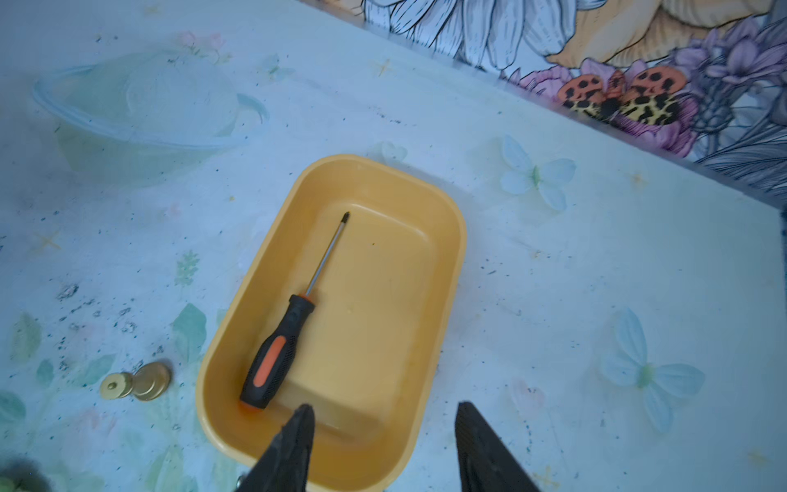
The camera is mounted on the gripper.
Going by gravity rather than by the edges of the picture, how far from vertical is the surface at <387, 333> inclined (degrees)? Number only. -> 90
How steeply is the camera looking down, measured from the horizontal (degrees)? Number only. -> 68
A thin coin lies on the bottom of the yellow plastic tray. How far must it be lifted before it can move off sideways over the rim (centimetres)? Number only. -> 6
